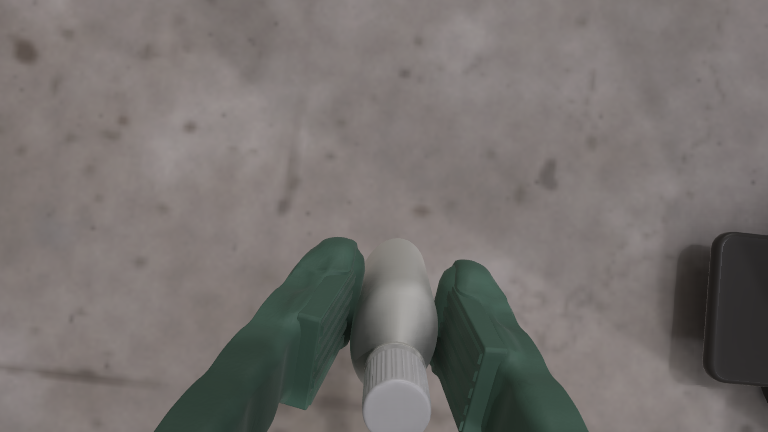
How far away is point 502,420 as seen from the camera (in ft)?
0.436

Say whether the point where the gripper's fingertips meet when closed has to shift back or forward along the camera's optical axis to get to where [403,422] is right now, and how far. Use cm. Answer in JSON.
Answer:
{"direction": "back", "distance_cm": 5.6}

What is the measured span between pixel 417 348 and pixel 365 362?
14 mm

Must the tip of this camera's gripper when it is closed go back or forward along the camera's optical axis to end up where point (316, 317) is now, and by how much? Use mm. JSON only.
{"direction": "back", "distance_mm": 41}

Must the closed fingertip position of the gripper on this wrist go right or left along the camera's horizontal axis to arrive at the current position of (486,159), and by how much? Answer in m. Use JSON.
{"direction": "right", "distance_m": 0.068}

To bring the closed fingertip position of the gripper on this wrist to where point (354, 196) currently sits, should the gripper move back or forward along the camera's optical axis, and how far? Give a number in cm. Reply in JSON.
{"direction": "forward", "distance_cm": 23.7}

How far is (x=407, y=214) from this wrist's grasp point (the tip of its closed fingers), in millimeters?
240

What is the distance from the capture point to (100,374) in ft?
1.306

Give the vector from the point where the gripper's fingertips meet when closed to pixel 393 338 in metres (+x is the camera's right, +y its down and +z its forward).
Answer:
(-0.001, 0.004, -0.033)

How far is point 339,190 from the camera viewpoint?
0.412m

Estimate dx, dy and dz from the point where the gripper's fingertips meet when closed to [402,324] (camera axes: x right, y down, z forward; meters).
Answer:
(0.001, 0.001, -0.031)

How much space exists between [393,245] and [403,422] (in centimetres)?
7.9

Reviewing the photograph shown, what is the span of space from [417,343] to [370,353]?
14 millimetres

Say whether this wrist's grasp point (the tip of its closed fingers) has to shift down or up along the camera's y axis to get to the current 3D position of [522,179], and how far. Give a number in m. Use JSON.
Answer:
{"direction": "up", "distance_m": 0.050}

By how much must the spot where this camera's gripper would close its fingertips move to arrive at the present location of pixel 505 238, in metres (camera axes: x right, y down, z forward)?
(0.080, -0.009, 0.241)

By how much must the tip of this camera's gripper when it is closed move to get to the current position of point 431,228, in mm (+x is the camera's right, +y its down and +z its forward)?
(29, -16, 238)

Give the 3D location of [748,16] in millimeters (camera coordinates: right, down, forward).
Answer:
(261, -143, 432)

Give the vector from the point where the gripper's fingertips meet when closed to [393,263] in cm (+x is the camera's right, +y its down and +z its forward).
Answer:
(-0.1, -1.1, -0.5)

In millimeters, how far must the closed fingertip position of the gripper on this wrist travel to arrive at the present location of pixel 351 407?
254

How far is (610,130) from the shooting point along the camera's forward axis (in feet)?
1.388
